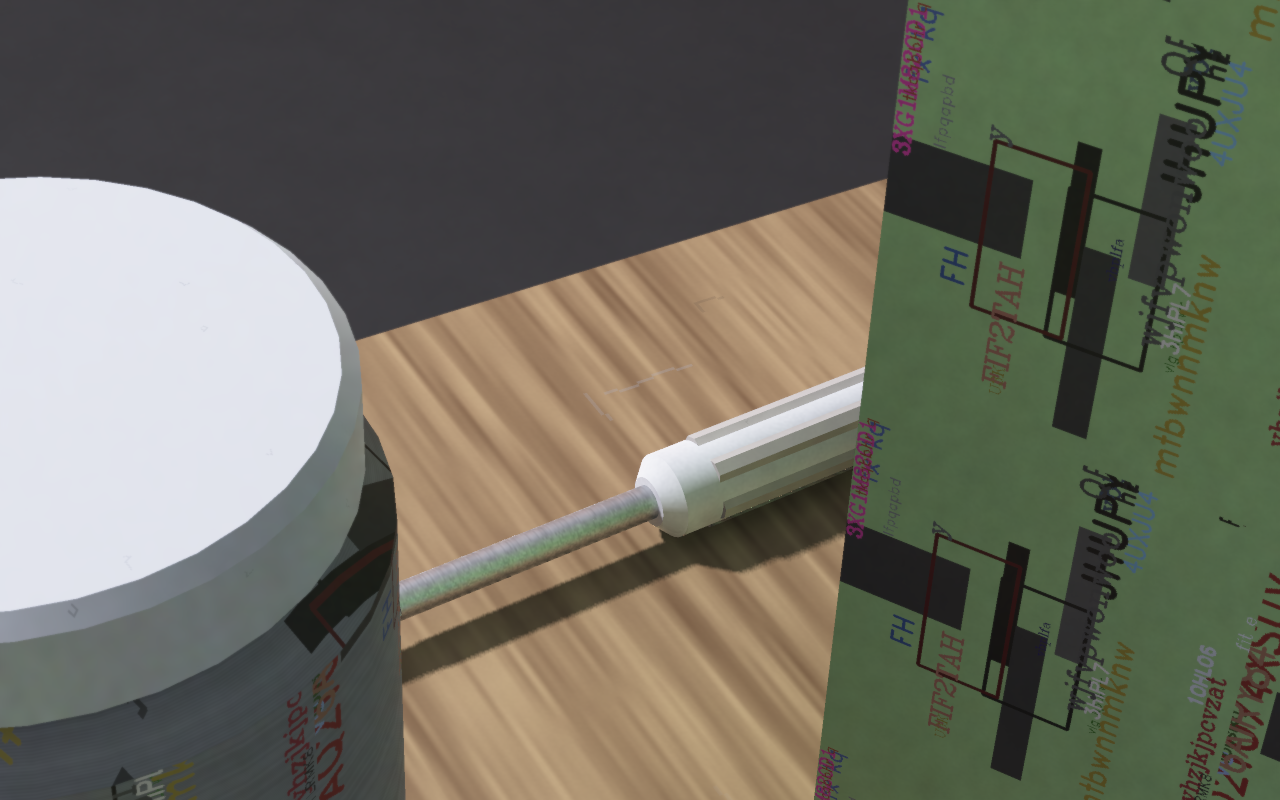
### Measure how far the screwdriver located at (679, 488) and point (862, 632) are from each other. Tell me briefly.
Somewhere around 11 cm.

### What is the distance between the camera and the screwdriver located at (679, 488)? Tell me briefly.
Looks like 43 cm.

### Distance from point (1114, 82) to point (1035, 558)? Tell me briefly.
About 7 cm apart.

### Which is further off, point (1114, 82) or point (983, 521)? Answer in a sentence.
Point (983, 521) lies farther out.

### does point (862, 632) sit closer to the lens than point (307, 253) does
Answer yes or no.
yes

### Determine whether point (1035, 558) or point (1135, 45) is closer to the camera. Tell me briefly.
Point (1135, 45), I think.

